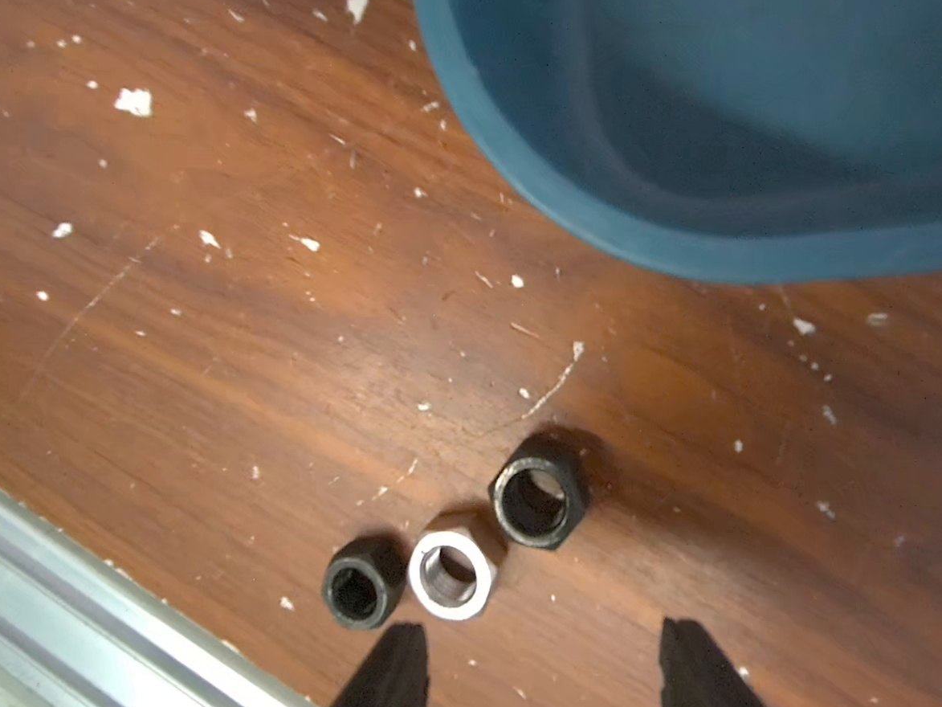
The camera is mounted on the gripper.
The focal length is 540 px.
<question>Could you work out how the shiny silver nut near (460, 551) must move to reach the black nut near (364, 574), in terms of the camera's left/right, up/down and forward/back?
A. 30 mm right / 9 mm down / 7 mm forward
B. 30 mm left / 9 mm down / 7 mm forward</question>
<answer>B.</answer>
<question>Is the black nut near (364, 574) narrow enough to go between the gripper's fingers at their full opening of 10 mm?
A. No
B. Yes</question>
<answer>A.</answer>
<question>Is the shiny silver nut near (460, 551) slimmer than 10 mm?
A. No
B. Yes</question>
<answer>A.</answer>
